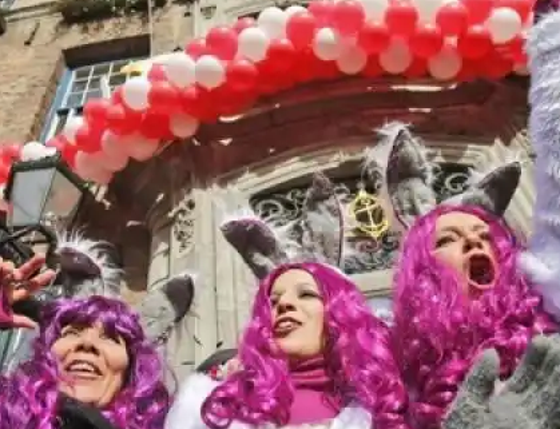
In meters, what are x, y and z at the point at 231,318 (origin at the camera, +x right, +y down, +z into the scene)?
(-0.36, 0.77, 5.36)

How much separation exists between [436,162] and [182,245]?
231 centimetres

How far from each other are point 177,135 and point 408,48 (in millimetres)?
2045

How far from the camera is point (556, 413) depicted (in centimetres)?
162

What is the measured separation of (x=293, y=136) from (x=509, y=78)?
1923 millimetres

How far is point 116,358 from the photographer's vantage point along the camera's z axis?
2.76 meters

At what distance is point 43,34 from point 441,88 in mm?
7928

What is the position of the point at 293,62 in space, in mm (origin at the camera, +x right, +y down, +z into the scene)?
(104, -1276, 6099)

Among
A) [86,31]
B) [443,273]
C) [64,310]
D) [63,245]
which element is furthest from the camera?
[86,31]

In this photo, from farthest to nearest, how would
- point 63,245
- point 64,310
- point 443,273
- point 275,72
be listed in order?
point 275,72 > point 63,245 > point 64,310 > point 443,273

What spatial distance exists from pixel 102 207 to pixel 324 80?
2331 millimetres

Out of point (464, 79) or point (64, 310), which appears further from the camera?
point (464, 79)

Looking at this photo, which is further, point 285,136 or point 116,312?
point 285,136

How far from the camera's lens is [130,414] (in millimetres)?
2578

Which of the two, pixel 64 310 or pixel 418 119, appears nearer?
pixel 64 310

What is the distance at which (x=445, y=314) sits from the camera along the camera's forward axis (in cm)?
224

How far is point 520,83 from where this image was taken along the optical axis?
21.3ft

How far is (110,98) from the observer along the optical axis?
6125mm

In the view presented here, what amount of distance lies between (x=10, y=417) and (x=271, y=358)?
0.91 metres

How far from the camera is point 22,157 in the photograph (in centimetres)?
613

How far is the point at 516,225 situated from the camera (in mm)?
5601

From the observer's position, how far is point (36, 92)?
33.8 feet

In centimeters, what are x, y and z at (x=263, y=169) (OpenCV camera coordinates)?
(-15, -41, 656)
